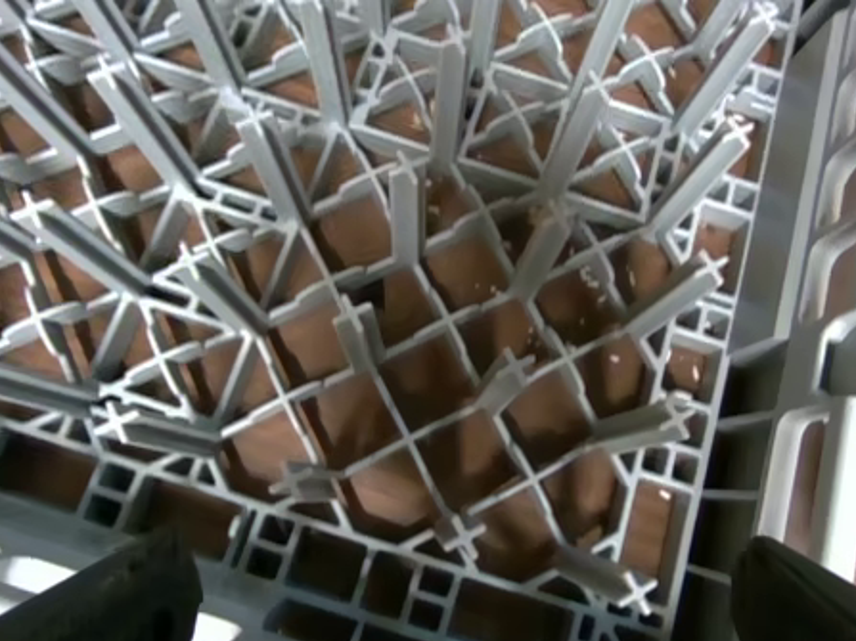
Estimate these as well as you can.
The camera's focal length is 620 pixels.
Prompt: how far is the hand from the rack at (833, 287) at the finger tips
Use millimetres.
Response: 195 mm

